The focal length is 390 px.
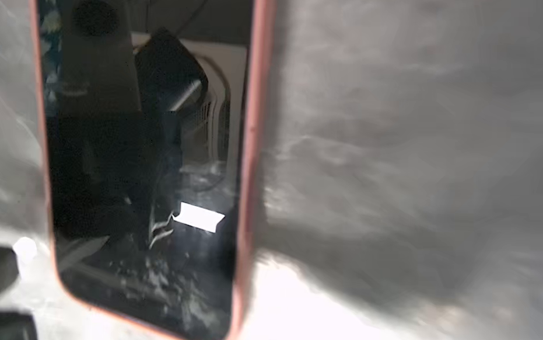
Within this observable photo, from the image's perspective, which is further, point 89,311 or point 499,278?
point 89,311

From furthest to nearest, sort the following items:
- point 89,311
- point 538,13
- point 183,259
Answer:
point 89,311 → point 183,259 → point 538,13

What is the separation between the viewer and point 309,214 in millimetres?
118

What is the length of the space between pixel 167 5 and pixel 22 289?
13.5cm

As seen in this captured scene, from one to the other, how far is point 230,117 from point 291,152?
0.066 feet

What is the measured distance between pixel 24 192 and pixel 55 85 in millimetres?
53

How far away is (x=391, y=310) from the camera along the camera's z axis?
4.75 inches

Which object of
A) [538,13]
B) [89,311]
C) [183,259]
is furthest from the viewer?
[89,311]

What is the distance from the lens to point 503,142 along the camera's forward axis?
0.104m

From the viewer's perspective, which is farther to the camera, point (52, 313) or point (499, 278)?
point (52, 313)

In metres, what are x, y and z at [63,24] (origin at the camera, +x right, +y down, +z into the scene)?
(-0.063, -0.042, 0.108)

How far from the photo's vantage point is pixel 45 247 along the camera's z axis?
0.146 metres

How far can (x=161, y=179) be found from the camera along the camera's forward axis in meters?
0.115

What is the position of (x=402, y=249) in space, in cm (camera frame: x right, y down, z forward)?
(3.3, 2.0, 11.5)

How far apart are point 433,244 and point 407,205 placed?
0.011 m

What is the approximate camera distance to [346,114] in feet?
0.358

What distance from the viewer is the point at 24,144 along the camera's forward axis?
135mm

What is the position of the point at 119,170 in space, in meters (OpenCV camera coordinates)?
(-0.048, 0.000, 0.117)

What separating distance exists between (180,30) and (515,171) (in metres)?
0.086

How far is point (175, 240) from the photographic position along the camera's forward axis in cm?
11.9

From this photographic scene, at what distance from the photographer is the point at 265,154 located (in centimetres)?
11.6

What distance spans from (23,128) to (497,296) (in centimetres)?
15.6

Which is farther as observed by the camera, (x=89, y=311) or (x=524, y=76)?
(x=89, y=311)
